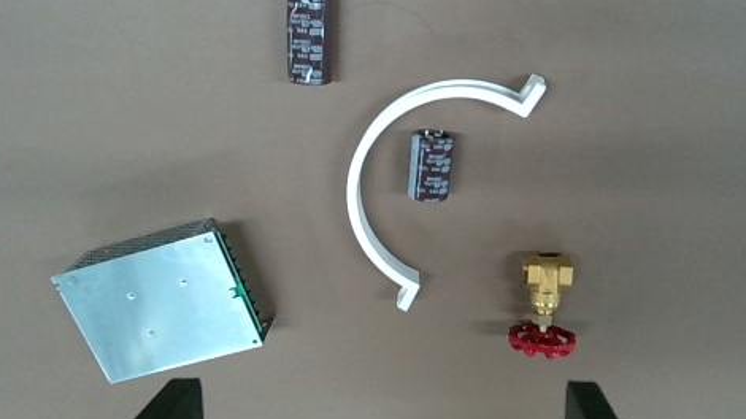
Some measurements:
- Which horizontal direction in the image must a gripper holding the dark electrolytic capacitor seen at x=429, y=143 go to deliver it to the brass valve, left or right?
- Right.
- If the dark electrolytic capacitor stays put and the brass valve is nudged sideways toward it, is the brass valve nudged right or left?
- Left.
